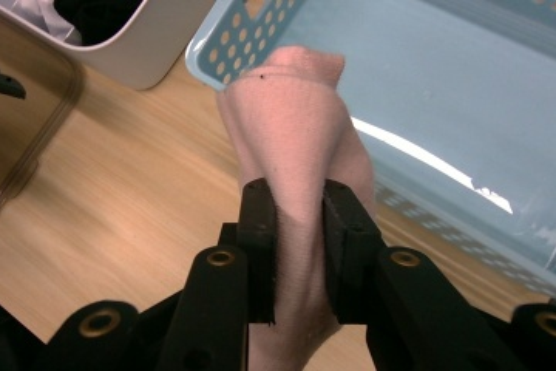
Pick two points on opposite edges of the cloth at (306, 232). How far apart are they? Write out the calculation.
True span ≈ 10.5 cm
Endpoints: (283, 47), (320, 343)
Span in the image = √((320 − 283)² + (343 − 47)²) = 298 px
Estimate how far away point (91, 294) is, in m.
0.281
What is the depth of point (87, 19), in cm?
24.0
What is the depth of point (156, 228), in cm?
28.4
